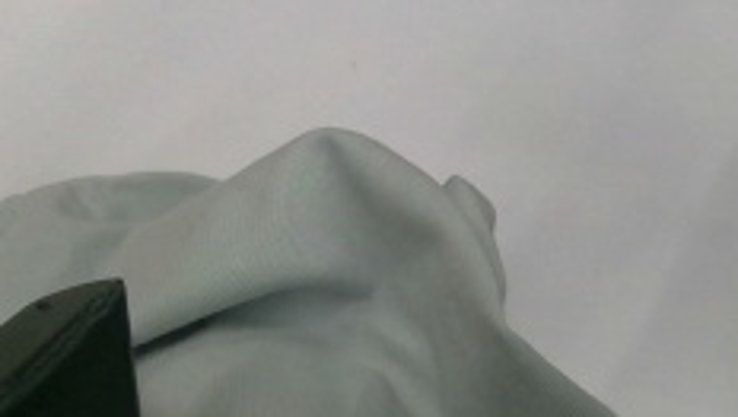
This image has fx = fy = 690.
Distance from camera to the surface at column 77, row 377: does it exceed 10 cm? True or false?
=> False.
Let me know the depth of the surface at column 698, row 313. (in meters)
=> 0.290 m.
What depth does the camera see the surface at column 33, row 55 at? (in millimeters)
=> 319 mm.
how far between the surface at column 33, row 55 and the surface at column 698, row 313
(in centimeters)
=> 31.6 cm.
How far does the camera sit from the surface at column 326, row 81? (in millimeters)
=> 329 mm.
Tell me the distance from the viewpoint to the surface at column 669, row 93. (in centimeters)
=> 34.6 cm.
